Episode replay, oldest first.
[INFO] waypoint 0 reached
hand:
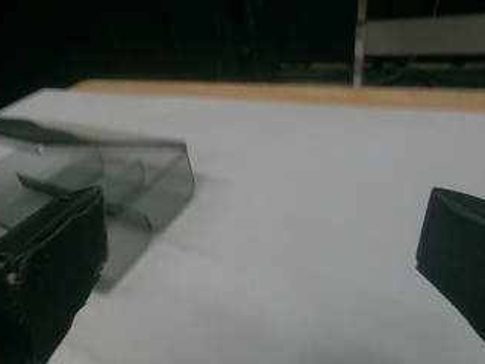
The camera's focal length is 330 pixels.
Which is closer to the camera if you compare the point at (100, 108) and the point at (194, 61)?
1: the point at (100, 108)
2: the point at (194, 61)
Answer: 1: the point at (100, 108)
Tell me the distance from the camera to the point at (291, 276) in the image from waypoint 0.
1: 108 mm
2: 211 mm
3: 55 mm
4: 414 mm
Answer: 2: 211 mm
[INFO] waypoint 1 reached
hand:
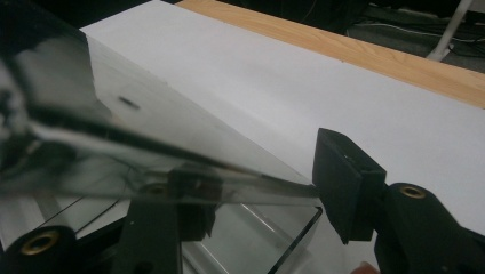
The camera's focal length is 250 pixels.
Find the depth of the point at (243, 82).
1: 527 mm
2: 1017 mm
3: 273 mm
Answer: 3: 273 mm
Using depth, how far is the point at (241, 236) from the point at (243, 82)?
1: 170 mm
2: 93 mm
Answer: 1: 170 mm
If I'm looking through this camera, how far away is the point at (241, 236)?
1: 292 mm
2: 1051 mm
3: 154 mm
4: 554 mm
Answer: 3: 154 mm
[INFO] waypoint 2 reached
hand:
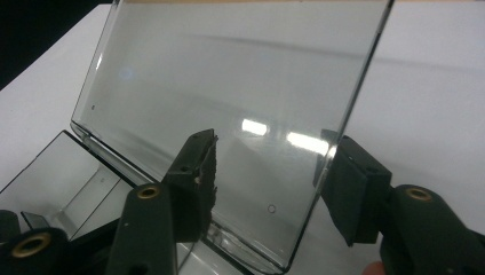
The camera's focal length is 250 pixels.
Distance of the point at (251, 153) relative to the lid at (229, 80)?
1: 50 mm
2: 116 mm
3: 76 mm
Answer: 3: 76 mm
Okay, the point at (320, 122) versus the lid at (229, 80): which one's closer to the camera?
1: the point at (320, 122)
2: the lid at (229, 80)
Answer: 1: the point at (320, 122)
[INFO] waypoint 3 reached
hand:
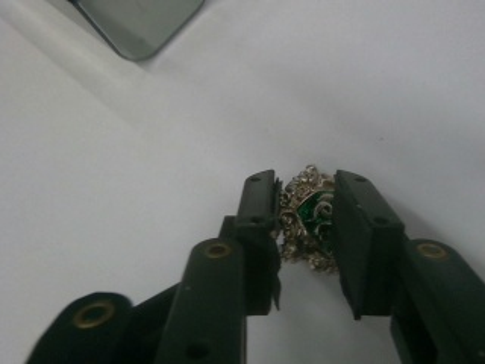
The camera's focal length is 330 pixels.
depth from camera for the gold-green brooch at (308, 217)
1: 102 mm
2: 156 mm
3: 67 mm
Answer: 1: 102 mm
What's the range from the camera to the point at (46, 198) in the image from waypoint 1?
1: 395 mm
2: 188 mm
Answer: 2: 188 mm
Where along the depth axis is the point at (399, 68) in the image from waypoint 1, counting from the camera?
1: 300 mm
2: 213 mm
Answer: 1: 300 mm
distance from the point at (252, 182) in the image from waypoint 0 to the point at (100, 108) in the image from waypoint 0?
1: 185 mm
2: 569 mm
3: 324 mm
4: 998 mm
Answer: 3: 324 mm
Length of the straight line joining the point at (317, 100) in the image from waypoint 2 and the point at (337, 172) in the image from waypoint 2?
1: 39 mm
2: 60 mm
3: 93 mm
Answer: 3: 93 mm
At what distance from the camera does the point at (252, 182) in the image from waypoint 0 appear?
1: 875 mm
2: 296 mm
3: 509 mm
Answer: 2: 296 mm
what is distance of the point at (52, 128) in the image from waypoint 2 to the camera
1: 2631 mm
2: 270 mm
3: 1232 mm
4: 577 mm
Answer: 2: 270 mm
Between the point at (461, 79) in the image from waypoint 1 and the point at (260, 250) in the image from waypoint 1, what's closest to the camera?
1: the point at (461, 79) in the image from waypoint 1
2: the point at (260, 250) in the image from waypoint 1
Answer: 2: the point at (260, 250) in the image from waypoint 1
